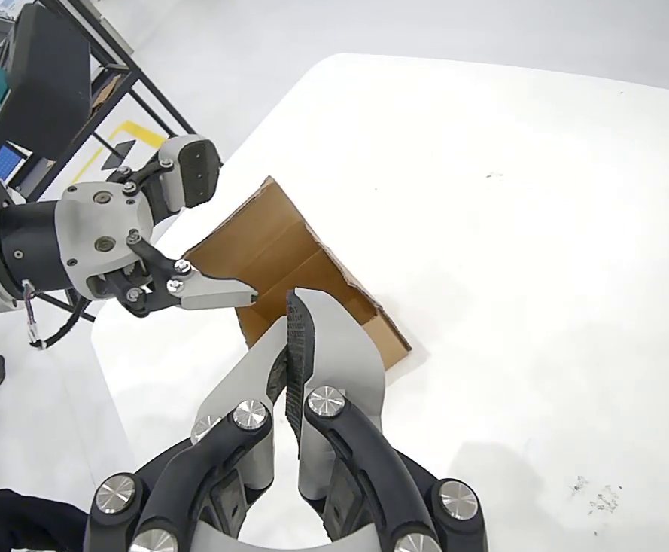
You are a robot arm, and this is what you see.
1. Quick one: depth of point <329, 0>? (in m) Roughly is fine.
2.4m
2. What's the camera's distance to point <98, 430>? (in m) Roughly is fine.
1.2m
3. What's the z-distance of point <241, 86> from the camera? (in m) Roughly is fine.
2.3m
4. Which is closer to where the photo was taken from, point <462, 7> or point <56, 135>?
point <56, 135>
5. Not the pixel distance, the real one: how far is point <56, 135> from point <462, 7>? (in m) Roughly is fine.
2.1m
6. Calculate the distance from point <45, 99> to point <329, 0>. (in m) Roughly is fine.
2.7m
